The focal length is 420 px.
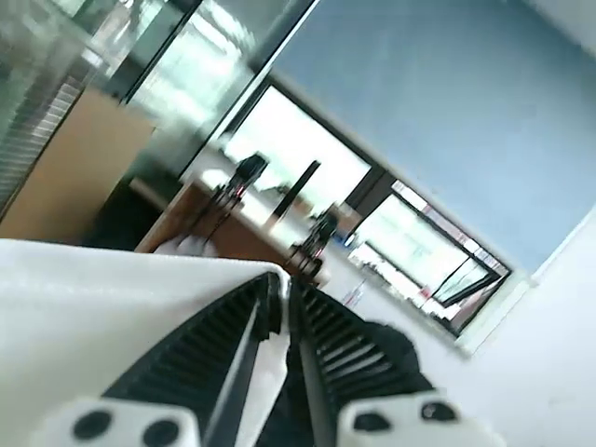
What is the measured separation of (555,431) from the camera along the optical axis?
273.2cm

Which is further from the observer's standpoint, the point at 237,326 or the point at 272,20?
the point at 272,20

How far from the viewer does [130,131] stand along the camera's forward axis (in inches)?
76.41

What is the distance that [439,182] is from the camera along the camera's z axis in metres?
2.679

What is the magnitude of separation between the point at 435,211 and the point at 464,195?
0.224 m

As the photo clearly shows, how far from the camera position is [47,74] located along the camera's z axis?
1557 mm

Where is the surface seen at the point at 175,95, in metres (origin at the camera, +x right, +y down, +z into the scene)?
(-0.753, -0.734, 2.406)

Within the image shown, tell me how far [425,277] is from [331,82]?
1457 mm

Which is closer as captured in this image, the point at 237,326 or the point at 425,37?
the point at 237,326

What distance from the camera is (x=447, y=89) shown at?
8.602 feet

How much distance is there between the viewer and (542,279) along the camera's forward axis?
273.1 cm

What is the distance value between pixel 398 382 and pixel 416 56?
2839 millimetres

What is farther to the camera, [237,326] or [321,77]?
[321,77]

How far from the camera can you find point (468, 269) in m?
2.860

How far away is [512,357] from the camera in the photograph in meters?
2.769

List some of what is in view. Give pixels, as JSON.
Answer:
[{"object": "cloth", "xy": [112, 297]}]

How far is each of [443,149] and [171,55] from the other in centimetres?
169.0

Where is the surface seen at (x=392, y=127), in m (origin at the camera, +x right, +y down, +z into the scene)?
(0.544, -0.618, 2.682)
